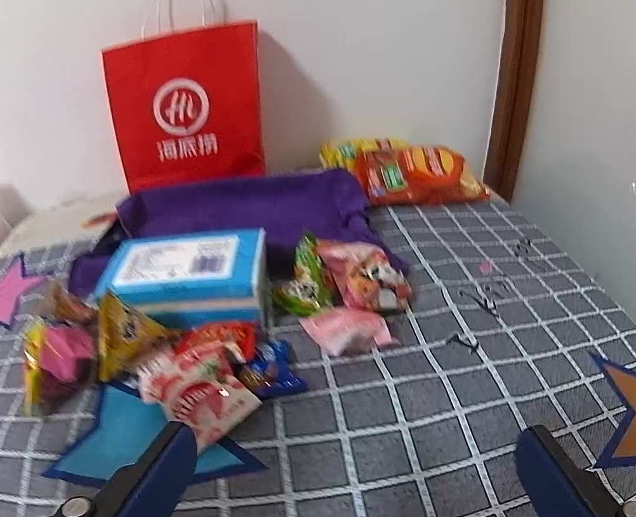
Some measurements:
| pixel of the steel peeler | not in view |
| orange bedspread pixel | no orange bedspread in view |
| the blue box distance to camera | 0.322 m |
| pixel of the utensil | utensil not visible |
